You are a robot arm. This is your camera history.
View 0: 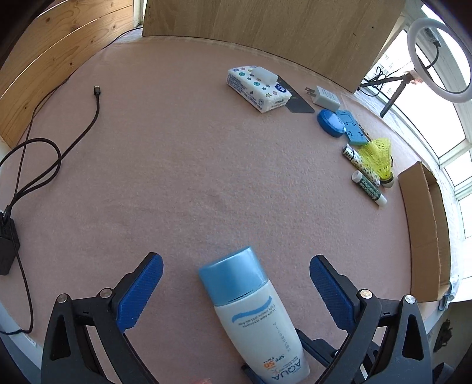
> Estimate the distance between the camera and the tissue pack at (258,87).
7.3 inches
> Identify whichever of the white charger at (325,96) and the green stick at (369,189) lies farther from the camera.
The white charger
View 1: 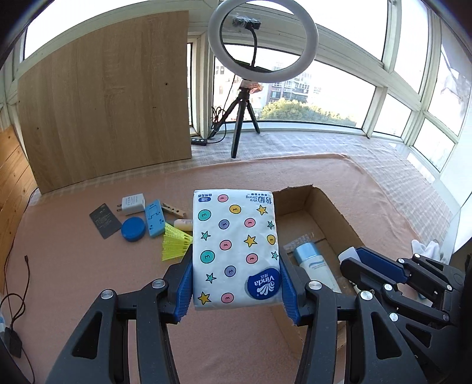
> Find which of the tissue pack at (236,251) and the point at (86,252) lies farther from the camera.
The point at (86,252)
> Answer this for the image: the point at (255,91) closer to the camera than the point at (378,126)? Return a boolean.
True
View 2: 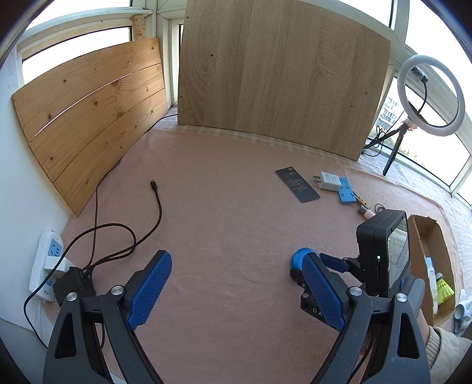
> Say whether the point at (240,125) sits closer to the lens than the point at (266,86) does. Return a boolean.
False
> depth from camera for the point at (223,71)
14.7 inches
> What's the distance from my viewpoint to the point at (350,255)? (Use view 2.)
10.5 inches
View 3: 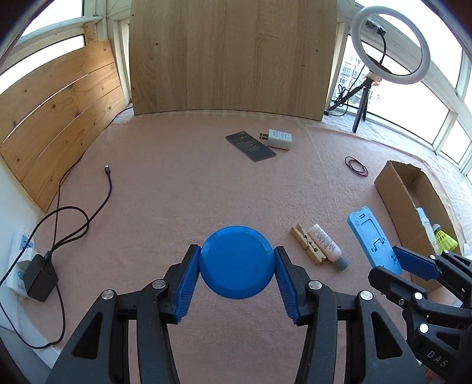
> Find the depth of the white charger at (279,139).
12.9 inches
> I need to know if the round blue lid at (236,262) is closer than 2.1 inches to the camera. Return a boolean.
False
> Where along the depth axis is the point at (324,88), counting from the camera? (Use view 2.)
14.0 inches
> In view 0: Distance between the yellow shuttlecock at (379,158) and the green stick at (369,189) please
2.6 inches
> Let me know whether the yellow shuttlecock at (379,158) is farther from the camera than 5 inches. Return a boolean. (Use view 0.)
True
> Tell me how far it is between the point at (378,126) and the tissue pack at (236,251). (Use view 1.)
51.0 inches
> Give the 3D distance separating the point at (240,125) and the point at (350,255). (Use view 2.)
16.1 inches
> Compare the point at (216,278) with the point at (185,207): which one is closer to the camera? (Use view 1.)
The point at (216,278)
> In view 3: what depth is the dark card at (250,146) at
13.3 inches
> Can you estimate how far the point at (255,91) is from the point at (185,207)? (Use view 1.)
14.8 inches
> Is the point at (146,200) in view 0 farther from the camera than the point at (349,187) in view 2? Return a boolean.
False
